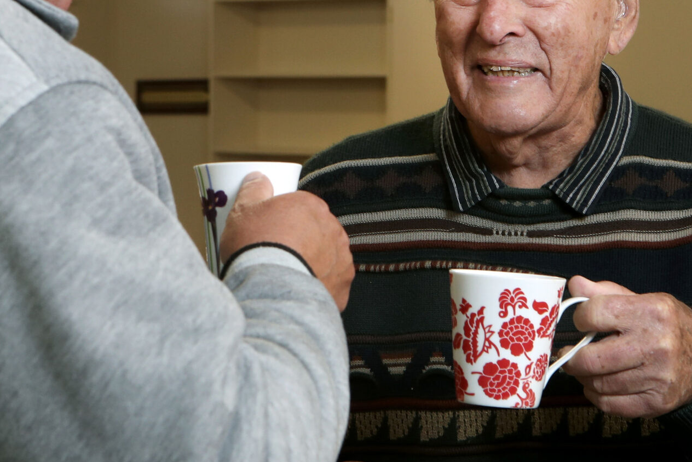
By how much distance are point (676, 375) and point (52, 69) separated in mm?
673

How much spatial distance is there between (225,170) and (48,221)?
0.37 meters

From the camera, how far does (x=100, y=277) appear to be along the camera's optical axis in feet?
2.49

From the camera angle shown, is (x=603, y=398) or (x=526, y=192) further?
(x=526, y=192)

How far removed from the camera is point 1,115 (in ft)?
2.50

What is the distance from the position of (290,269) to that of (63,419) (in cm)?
22

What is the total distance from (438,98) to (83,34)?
288cm

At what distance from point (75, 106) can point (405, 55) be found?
5682 mm

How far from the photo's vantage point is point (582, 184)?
4.86 ft

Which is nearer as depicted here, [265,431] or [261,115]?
[265,431]

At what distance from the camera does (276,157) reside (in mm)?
7394

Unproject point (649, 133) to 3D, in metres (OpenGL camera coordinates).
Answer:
(0.36, 0.11, -1.54)

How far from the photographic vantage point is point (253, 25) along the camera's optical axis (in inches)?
302

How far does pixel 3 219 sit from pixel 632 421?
0.88 meters

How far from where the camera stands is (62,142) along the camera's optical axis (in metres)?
0.77

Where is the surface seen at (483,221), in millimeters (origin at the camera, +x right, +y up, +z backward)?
(160, 11, -1520)

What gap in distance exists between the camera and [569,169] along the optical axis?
1513 millimetres

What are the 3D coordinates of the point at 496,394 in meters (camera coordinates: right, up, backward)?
(0.14, -0.15, -1.23)

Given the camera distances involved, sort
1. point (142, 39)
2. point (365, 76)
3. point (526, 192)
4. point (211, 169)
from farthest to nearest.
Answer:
point (142, 39) > point (365, 76) > point (526, 192) > point (211, 169)

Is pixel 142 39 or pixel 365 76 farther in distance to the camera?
pixel 142 39

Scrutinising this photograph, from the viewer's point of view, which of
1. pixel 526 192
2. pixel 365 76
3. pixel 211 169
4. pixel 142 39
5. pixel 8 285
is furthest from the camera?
pixel 142 39

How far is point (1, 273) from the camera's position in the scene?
29.7 inches

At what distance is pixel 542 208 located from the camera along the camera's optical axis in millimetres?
1500
